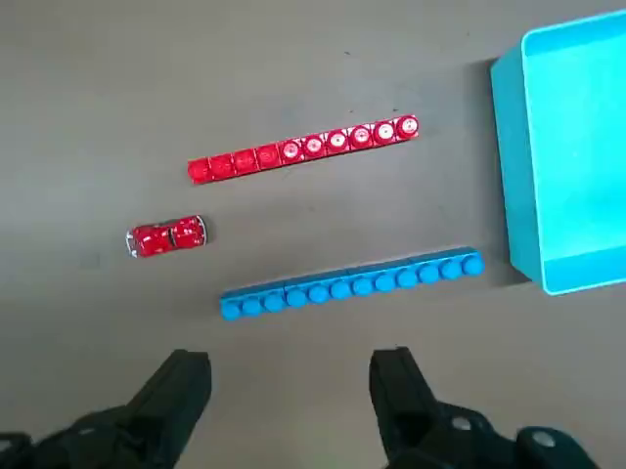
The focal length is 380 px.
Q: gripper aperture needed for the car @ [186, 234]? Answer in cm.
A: 4.0 cm.
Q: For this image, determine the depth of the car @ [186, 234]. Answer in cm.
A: 53.3 cm.
